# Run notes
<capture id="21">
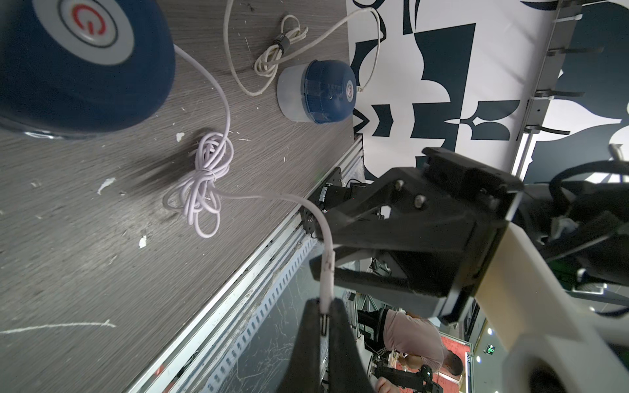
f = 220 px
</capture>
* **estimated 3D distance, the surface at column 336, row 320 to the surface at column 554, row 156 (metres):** 0.753
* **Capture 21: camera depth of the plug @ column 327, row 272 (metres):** 0.096
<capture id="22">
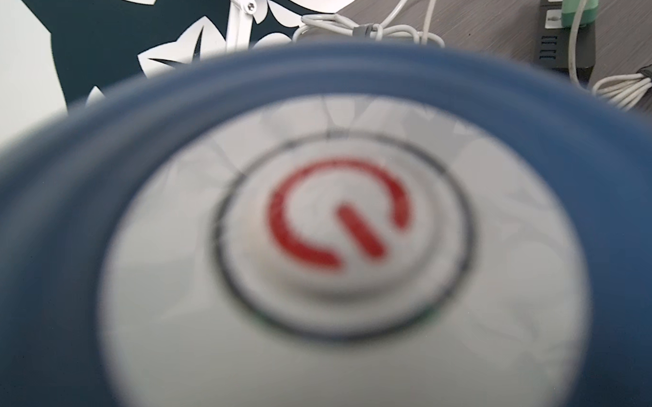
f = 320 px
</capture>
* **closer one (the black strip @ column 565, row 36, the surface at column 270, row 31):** black strip @ column 565, row 36
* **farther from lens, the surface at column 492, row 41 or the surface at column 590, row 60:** surface at column 492, row 41
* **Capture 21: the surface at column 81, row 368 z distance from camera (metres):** 0.187
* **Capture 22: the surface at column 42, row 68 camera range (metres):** 0.406
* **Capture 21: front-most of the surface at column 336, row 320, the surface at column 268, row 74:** surface at column 336, row 320
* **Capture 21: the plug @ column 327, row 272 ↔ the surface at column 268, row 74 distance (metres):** 0.318
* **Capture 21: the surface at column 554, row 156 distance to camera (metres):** 0.547
